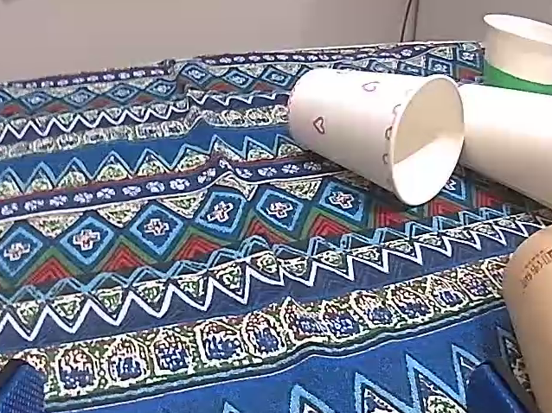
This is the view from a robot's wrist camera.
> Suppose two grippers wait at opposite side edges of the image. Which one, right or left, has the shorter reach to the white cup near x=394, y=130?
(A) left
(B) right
(B) right
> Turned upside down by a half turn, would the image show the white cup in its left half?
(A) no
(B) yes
(B) yes
